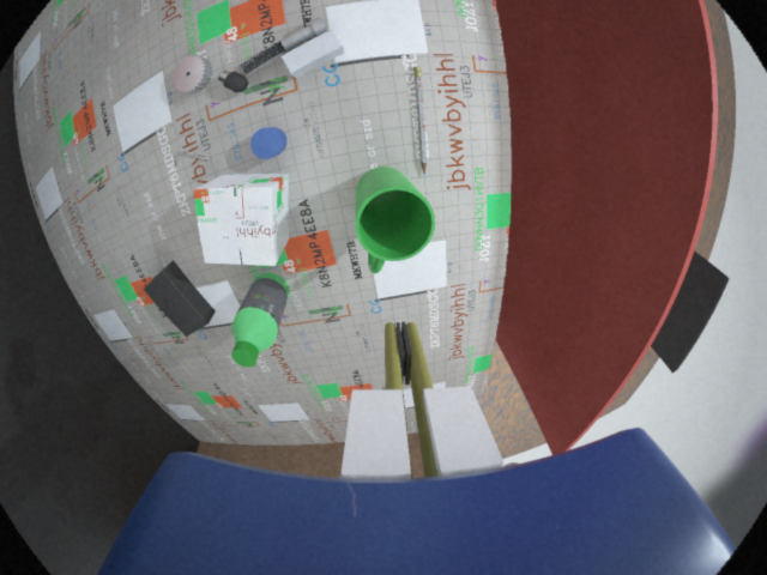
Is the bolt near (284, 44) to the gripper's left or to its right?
left
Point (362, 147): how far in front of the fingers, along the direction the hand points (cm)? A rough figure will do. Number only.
19
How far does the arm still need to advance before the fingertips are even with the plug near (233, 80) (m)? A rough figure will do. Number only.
0.13
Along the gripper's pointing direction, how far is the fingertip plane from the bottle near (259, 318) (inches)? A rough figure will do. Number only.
5
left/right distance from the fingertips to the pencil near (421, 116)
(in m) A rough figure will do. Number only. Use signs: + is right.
0.04
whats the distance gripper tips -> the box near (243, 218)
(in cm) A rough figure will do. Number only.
20
